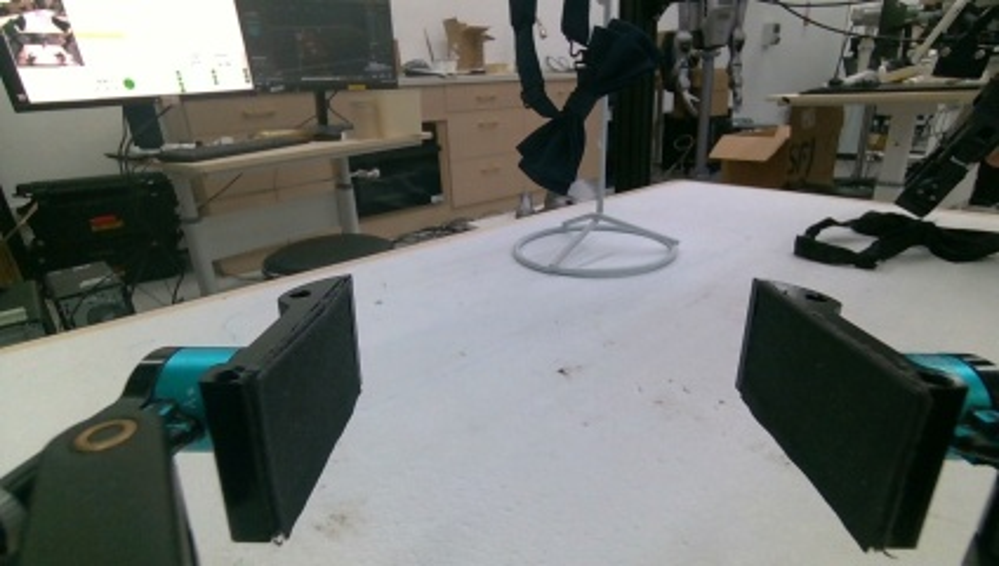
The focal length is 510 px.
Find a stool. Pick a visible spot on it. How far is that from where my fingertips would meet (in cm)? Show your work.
Where the fingertips would meet: pixel (546, 311), depth ~ 11.2 cm
Stool: pixel (316, 253), depth ~ 122.3 cm
Forward = object depth - fingertip depth = 122.3 - 11.2 = 111.1 cm
Right of the fingertips ~ -44.4 cm
Down from the fingertips ~ -7.2 cm
Distance = sqrt(forward**2 + right**2 + down**2) = sqrt(111.1**2 + (-44.4)**2 + (-7.2)**2) = 119.9 cm
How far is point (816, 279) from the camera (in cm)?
35.0
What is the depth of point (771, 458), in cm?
18.7
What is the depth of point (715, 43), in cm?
335.7
